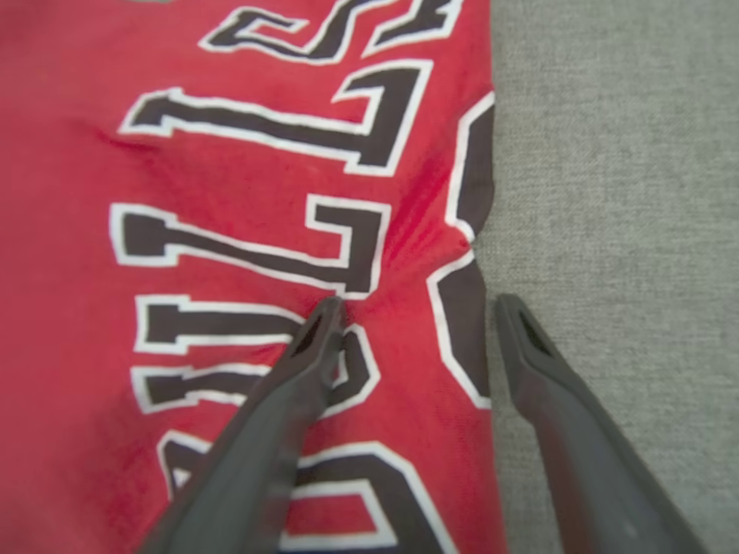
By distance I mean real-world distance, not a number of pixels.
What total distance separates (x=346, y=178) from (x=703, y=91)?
10.3 centimetres

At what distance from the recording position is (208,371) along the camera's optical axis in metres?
0.09

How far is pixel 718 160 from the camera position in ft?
0.30

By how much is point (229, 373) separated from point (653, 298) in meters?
0.10

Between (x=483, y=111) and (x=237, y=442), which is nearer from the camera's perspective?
(x=237, y=442)

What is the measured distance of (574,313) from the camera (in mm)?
91

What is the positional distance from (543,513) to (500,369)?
35 mm

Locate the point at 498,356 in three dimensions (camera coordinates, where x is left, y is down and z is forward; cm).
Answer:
(-3.2, 2.0, 9.3)

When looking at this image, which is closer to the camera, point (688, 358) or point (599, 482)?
point (599, 482)

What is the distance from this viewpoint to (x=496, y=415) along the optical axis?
3.57 inches

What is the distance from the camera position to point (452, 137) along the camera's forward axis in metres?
0.09

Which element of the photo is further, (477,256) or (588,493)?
(477,256)

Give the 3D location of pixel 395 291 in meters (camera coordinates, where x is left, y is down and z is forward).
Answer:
(-0.006, 0.004, 0.093)

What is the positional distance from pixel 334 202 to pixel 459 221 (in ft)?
0.10

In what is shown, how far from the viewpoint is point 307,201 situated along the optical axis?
0.10 metres

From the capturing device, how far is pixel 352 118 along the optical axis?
91 mm

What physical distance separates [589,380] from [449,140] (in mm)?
68

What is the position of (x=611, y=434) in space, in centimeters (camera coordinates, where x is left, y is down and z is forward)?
(-4.2, 2.8, 6.2)

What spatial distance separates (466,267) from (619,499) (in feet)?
0.18

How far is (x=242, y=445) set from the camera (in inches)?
2.62

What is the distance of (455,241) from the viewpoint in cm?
9.1
